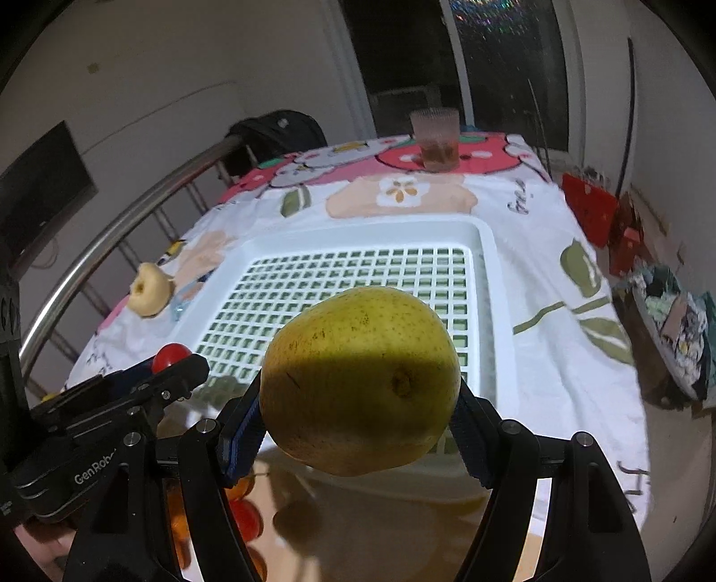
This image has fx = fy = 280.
Query: Give me the range from the camera to the point at column 456, row 76. (in centimetres) Roughly is fine.
Result: Close to 130 centimetres.
Query: Quick one: depth of the point at column 494, row 509, in centimetres? Roughly is fine.
Result: 4 centimetres.
Query: Does the point at column 319, row 258 lie beyond 60 centimetres of the camera? Yes or no?
Result: No
Query: Could you estimate how far the point at column 251, row 286 is from the camera, in centimetres? Roughly is fine.
Result: Maybe 32 centimetres.
Query: Let me know the depth of the point at column 302, row 515. (in centimetres) Roughly is fine.
Result: I'd say 14 centimetres.
Query: What depth does the camera see the point at column 505, row 441 at, in centimetres? Roughly is fine.
Result: That's 7 centimetres.
Query: What's the range from the camera to the point at column 495, row 123, in centimetres? Roughly is fine.
Result: I'd estimate 140 centimetres.
Query: Please determine how far apart the point at column 302, row 515 and the point at column 495, row 123 are. (in centimetres) Roughly is fine.
Result: It's about 207 centimetres.
